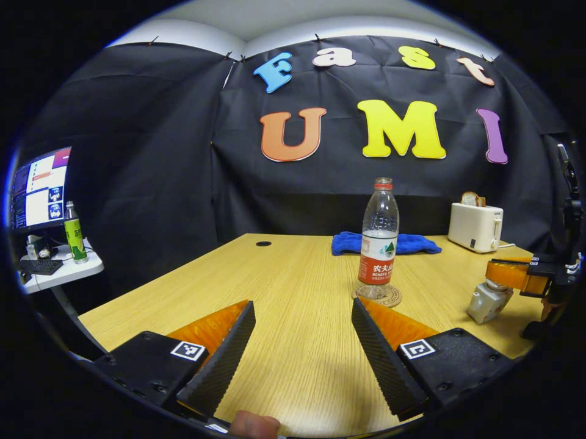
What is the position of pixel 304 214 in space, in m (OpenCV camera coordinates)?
(0.041, -0.019, 0.715)

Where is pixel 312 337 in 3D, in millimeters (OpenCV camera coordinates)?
(22, 163, 196)

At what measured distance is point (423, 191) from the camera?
577 mm

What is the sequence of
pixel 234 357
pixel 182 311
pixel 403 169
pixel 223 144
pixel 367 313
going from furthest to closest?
1. pixel 223 144
2. pixel 403 169
3. pixel 182 311
4. pixel 367 313
5. pixel 234 357

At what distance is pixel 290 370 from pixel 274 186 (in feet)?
2.174

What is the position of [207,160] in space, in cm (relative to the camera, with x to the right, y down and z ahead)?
(-37.6, -29.4, 75.7)

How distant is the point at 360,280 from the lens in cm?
28.2

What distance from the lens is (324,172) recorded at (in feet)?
2.189

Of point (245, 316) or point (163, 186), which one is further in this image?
point (163, 186)

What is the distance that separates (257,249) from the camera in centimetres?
57.3

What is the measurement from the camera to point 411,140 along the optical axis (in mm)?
561

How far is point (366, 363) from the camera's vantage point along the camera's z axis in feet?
0.460

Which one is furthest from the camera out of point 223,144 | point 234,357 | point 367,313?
point 223,144

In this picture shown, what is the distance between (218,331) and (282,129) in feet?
2.563

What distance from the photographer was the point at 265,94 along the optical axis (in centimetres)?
73.3

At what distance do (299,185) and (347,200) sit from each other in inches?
7.12

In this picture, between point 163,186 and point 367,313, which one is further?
point 163,186

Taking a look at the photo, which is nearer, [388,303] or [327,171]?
[388,303]

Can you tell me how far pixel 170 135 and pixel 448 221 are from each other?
45.53 inches

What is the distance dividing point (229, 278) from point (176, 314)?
0.152 meters

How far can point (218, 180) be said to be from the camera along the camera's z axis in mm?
783

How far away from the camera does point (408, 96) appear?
1.746ft

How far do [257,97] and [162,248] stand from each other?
0.833 meters
